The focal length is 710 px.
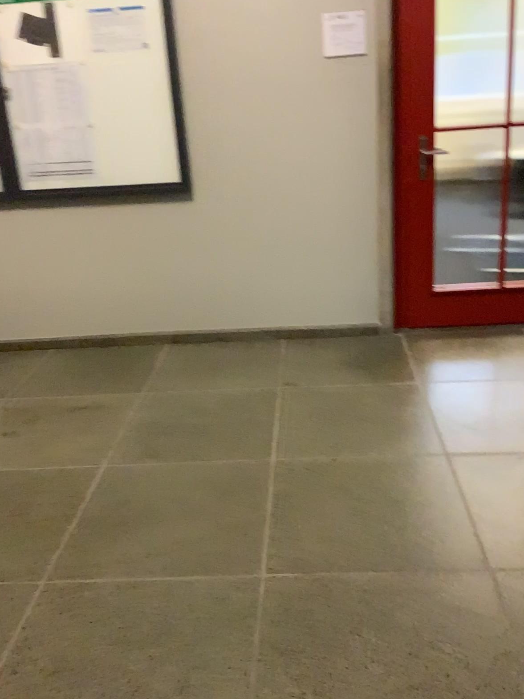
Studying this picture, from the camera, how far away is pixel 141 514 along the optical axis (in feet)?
8.21

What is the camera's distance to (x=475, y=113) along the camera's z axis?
12.0 feet

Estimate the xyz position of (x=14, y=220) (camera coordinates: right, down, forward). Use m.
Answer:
(-1.37, -0.71, 3.95)

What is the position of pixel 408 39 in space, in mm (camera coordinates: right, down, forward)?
(746, -1574, 3553)

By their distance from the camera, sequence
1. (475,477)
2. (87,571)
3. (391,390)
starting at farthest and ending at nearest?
(391,390) > (475,477) > (87,571)

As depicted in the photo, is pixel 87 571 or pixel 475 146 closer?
pixel 87 571

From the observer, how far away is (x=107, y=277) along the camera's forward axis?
4.04 meters

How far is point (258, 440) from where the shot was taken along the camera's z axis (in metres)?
2.93

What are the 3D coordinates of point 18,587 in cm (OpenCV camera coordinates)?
(-74, 72, 218)

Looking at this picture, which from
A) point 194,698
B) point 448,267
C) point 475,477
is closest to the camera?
point 194,698

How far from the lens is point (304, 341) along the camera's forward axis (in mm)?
3993

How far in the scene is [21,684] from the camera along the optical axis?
6.02 feet

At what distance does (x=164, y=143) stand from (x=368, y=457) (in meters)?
2.04

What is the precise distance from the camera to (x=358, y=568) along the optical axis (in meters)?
2.15

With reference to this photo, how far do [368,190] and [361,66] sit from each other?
63 cm

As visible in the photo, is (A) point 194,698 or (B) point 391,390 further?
(B) point 391,390

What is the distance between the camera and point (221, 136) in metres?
3.74

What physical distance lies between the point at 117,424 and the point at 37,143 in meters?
1.65

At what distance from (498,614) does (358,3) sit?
115 inches

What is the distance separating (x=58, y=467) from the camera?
285 cm

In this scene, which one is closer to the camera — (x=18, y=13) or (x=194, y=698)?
(x=194, y=698)

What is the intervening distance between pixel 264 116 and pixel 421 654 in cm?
277

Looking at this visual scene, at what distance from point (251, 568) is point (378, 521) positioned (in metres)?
0.46
